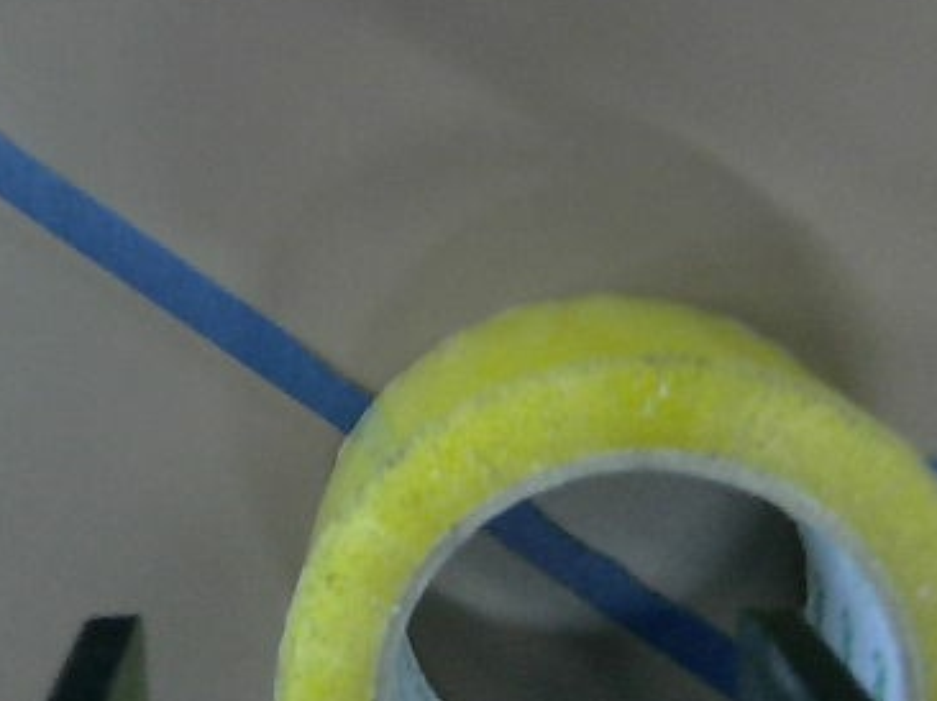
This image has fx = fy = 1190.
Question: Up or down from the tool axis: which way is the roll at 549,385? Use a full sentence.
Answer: In the gripper's frame, pointing straight at the roll at 549,385 requires the gripper to move up.

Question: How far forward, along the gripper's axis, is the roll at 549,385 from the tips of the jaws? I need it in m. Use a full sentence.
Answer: The fingertips would draw even with the roll at 549,385 after a forward move of 0.018 m.

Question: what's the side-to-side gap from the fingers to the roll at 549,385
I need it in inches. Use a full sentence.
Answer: Measured sideways from the fingers, the position of the roll at 549,385 is 0.7 in to the right.

